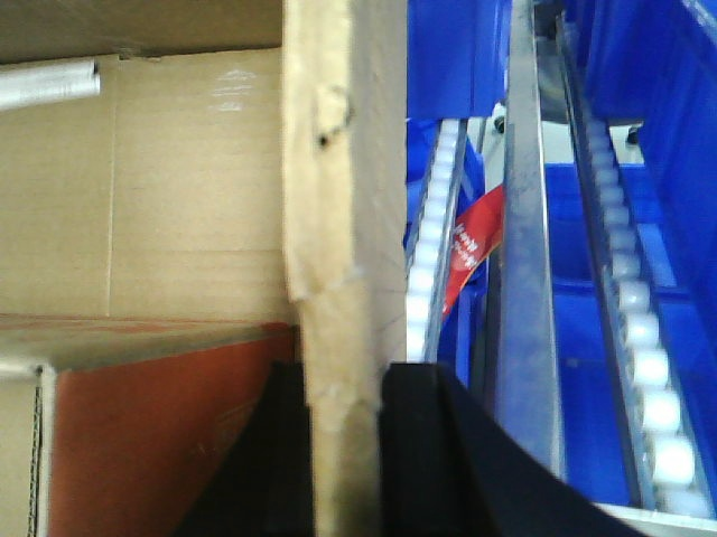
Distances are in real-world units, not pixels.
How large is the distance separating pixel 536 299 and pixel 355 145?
0.340 meters

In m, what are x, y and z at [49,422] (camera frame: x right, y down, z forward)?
(-0.066, 0.037, 0.120)

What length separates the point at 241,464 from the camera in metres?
0.080

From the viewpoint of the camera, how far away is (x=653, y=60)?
22.46 inches

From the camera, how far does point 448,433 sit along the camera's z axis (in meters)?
0.087

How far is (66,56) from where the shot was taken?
0.990ft

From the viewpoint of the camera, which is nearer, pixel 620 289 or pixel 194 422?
pixel 194 422

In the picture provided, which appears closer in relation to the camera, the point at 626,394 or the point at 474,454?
the point at 474,454

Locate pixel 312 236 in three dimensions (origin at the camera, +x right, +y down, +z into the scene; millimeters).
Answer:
(-6, -2, 76)

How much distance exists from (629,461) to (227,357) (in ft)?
0.898

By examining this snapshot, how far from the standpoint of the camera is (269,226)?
10.96 inches

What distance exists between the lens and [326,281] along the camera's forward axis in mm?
76

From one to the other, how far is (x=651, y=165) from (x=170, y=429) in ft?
1.784

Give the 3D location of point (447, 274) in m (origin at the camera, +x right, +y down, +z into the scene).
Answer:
(0.086, 0.024, 0.537)

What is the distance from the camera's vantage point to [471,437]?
8.2 cm

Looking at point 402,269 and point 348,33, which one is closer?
point 348,33

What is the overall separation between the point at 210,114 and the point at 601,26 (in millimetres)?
518

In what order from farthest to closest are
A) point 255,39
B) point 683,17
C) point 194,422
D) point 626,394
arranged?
1. point 683,17
2. point 626,394
3. point 255,39
4. point 194,422

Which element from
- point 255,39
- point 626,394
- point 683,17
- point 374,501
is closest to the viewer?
point 374,501

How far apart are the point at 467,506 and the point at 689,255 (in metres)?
0.458

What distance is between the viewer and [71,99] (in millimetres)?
305

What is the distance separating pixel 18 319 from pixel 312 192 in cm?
25.0

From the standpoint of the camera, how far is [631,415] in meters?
0.368
